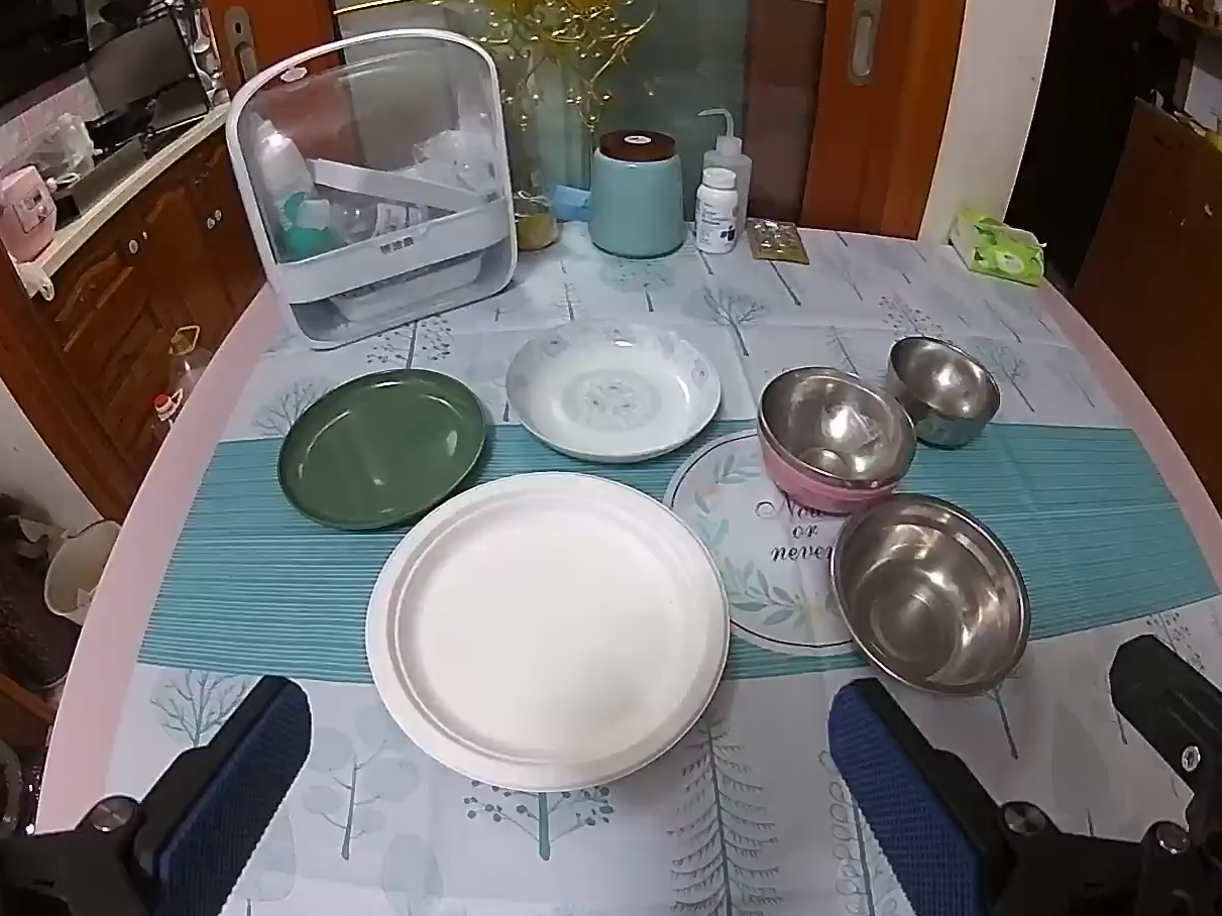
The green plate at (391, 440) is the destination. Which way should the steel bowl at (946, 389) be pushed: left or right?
Left
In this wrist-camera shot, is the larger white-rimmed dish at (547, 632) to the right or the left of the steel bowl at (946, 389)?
Left
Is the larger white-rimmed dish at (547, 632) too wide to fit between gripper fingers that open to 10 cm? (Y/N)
Y
